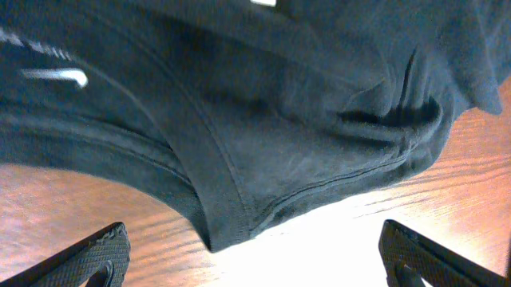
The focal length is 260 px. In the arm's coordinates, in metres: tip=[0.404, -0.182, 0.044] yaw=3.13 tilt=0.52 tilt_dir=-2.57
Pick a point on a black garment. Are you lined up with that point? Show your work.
Black garment: pixel (258, 111)
Going straight down, the gripper lands at: (213, 189)
Offset right in the image: about 0.027 m
Offset up in the image: about 0.042 m
Image right, in the arm's axes = (cos(yaw), sin(yaw)) = (cos(3.13), sin(3.13)) = (-1.000, 0.012)
Image up, in the arm's axes = (-sin(yaw), cos(yaw)) = (-0.012, -1.000)
Move = offset right * image right + offset up * image up = 0.027 * (-1.000, 0.012) + 0.042 * (-0.012, -1.000) = (-0.028, -0.042) m
Goal = tip + move = (0.404, -0.182) + (-0.028, -0.042) = (0.376, -0.224) m
Length of the move = sqrt((-0.028)^2 + (-0.042)^2) = 0.050 m
Lined up (within 0.02 m)? 0.050 >= 0.02, so no
